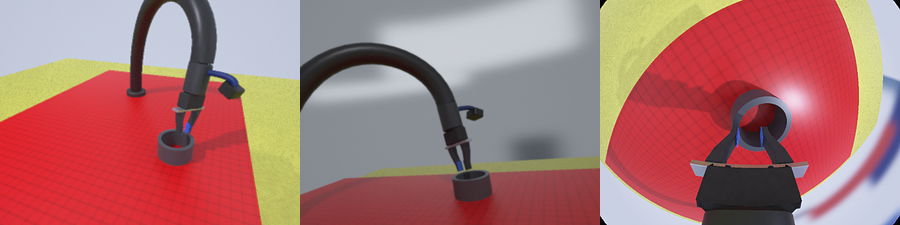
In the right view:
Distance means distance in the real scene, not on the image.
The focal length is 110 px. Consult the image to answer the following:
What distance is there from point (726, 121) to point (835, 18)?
36.4 cm

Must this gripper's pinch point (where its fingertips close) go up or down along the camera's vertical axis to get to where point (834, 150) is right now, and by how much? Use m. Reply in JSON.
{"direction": "down", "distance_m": 0.126}

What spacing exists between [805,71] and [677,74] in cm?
23.4

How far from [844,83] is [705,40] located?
0.342 m

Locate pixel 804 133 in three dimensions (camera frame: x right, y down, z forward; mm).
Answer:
(139, 54, 260)

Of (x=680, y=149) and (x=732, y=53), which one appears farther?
(x=680, y=149)

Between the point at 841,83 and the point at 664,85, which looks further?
the point at 841,83

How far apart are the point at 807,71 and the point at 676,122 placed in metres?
0.274

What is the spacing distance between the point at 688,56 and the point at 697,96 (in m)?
0.069

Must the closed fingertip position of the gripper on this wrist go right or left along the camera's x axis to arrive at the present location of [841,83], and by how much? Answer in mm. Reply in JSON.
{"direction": "right", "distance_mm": 245}

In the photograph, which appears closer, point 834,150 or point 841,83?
point 841,83

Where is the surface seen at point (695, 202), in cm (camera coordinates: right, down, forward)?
(-21.2, 35.2, 30.9)

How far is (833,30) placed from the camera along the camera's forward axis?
0.167 meters

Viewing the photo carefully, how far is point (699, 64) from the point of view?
0.508ft

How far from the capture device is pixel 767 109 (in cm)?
21.1

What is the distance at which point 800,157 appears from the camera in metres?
0.297

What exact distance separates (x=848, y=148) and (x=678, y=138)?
678mm

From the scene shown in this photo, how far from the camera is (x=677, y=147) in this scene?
202mm

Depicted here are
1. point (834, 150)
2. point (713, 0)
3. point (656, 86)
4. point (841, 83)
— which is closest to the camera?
point (656, 86)

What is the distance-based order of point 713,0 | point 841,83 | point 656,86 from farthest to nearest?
point 713,0 > point 841,83 > point 656,86

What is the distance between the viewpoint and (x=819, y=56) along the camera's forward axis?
18.8 cm

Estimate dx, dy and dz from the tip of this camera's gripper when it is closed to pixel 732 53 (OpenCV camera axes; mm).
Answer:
(-28, -119, 6)

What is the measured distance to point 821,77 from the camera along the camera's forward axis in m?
0.208

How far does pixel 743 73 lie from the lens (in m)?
0.176

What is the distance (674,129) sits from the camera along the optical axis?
0.185m

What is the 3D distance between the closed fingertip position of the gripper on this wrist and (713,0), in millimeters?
1321

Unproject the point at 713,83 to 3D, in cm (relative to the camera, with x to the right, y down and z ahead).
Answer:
(-5.8, -4.7, 17.2)
